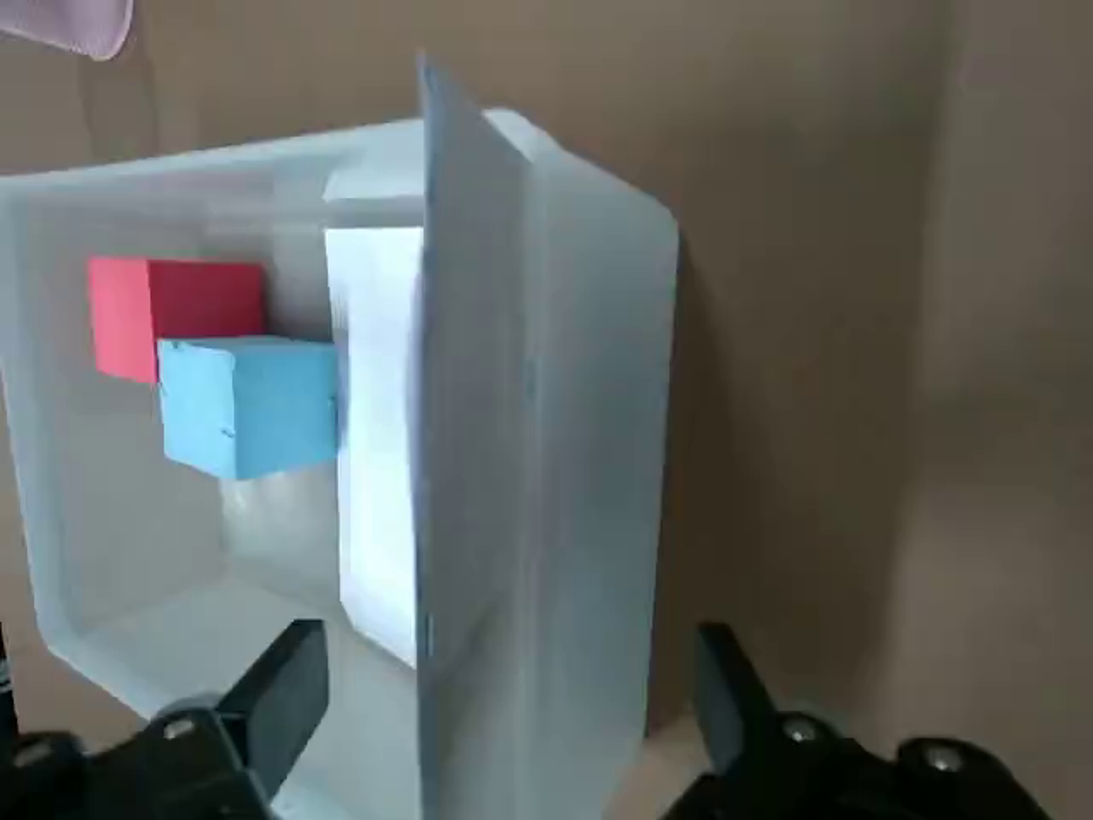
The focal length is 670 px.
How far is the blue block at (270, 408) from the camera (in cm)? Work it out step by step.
Real size ≈ 8.1 cm
Endpoints: (161, 408), (335, 408)
Size in pixels = 335 − 161 = 174 px
Distance from the camera = focal length × real size / size in pixels = 670 × 8.1 / 174 = 31.2 cm
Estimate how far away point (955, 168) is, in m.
0.19
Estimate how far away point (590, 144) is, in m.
0.25
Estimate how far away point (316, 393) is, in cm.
32.4
